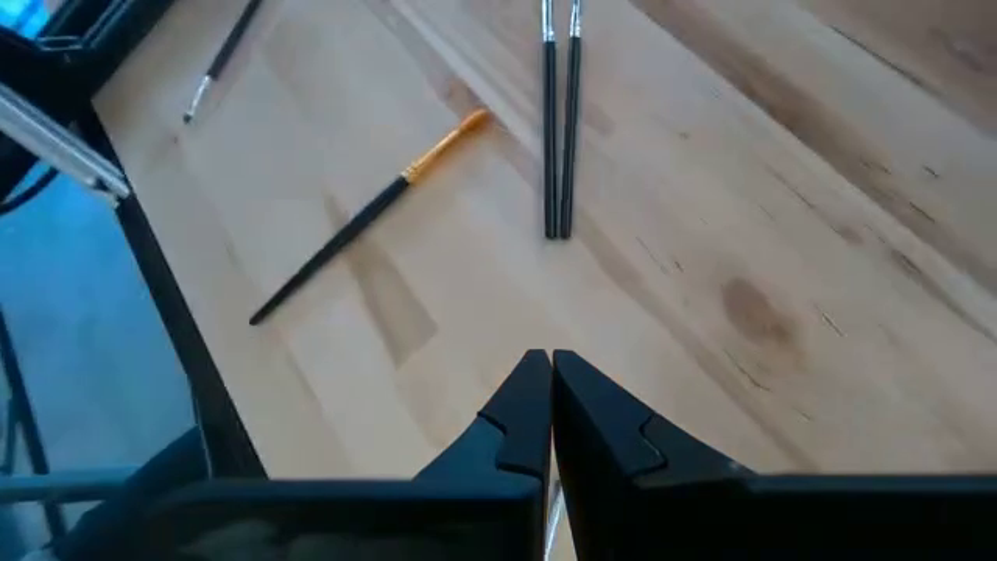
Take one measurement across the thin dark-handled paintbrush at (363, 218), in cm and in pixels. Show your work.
Real size ≈ 18.5 cm
Opposite edges: (249, 323), (483, 110)
Size in the image = √((483 − 249)² + (323 − 110)²) = 316 px
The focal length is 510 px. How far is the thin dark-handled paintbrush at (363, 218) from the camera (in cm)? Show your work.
Depth = focal length × real size / size in the image = 510 × 18.5 / 316 = 29.9 cm
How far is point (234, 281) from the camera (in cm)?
31.3
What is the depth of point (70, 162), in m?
0.35
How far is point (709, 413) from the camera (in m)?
0.21
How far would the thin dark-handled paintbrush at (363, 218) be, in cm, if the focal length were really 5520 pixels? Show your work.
Depth = focal length × real size / size in the image = 5520 × 18.5 / 316 = 323.2 cm
